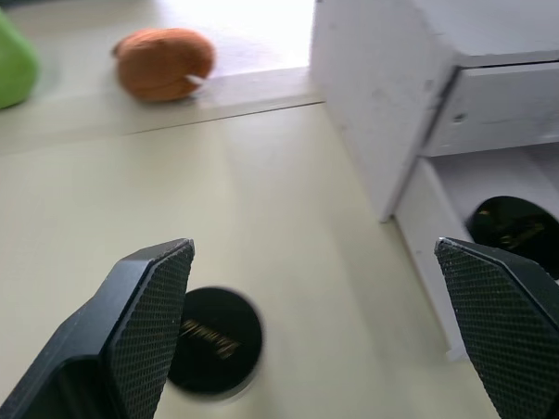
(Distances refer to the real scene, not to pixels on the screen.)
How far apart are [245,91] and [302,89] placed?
0.053m

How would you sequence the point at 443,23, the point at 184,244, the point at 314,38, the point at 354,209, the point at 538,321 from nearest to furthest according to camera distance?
the point at 538,321 → the point at 184,244 → the point at 443,23 → the point at 354,209 → the point at 314,38

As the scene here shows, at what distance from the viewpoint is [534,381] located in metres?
0.063

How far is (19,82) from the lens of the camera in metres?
0.298

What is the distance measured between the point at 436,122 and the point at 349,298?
0.106 metres

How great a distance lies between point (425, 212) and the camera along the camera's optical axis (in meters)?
0.206

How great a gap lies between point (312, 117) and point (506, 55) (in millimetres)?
181

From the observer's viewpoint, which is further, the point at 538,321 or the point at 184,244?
the point at 184,244

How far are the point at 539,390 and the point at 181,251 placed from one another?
7.9cm

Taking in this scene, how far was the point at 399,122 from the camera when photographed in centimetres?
20.2

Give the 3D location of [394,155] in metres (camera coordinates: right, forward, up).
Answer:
(0.067, 0.212, 0.032)

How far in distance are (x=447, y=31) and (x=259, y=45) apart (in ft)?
0.862

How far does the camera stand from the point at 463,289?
0.088m

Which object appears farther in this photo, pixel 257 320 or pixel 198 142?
pixel 198 142

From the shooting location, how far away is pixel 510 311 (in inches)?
2.75

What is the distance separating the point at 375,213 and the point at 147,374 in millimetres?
205

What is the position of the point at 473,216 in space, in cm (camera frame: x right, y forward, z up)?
(11.1, 20.6, -0.4)

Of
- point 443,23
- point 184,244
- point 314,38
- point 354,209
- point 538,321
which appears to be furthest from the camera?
point 314,38

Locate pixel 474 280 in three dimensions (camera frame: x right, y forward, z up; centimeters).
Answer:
(4.5, 8.3, -1.6)

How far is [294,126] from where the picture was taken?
12.14 inches

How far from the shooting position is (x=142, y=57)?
28.6 cm

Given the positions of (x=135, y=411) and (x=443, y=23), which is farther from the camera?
(x=443, y=23)

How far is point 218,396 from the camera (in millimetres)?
161
